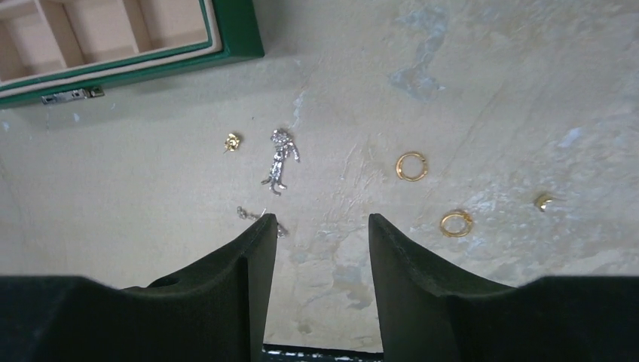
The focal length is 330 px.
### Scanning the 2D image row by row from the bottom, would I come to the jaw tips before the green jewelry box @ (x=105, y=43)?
yes

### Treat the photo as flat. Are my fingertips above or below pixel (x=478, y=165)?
below

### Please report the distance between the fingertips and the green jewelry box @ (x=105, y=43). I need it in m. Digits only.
0.18

